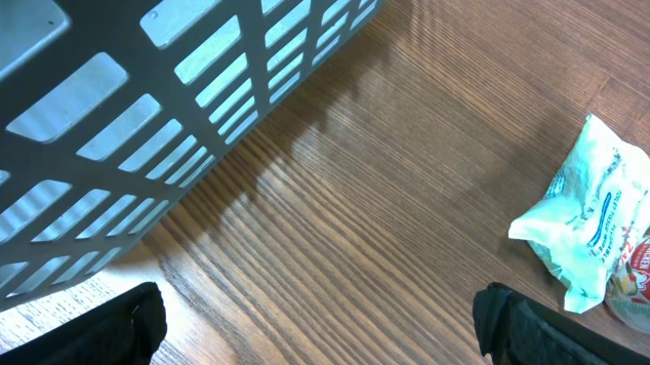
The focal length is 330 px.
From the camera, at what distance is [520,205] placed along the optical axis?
24.8cm

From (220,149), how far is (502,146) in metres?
0.208

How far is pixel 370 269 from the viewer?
23.5 cm

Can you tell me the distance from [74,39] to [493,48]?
292 millimetres

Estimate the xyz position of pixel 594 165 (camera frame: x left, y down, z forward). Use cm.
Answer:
(-18.4, -1.2, 22.5)

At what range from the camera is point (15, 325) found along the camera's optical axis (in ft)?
0.724

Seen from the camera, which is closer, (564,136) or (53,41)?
(53,41)

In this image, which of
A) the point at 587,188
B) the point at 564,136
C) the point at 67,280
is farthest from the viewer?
the point at 564,136

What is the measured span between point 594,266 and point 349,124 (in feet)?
0.602

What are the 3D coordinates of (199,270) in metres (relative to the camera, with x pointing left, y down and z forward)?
(0.088, 0.061, 0.232)

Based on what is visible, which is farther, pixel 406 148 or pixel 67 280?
pixel 406 148

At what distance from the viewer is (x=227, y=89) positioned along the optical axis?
0.141 metres

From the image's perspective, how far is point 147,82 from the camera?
3.85 inches

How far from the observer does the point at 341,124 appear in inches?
10.07

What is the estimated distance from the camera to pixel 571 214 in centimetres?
21.7

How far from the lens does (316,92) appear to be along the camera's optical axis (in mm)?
260

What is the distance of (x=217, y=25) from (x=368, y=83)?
0.176 meters

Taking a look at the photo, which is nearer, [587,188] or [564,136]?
[587,188]

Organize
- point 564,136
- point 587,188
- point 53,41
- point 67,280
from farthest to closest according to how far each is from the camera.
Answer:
1. point 564,136
2. point 587,188
3. point 67,280
4. point 53,41

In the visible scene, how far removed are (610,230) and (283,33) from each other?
23.0 cm

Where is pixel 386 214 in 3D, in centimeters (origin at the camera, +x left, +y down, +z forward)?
(-4.4, 2.4, 24.3)

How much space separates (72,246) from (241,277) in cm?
11.1

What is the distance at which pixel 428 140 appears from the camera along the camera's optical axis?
0.838ft
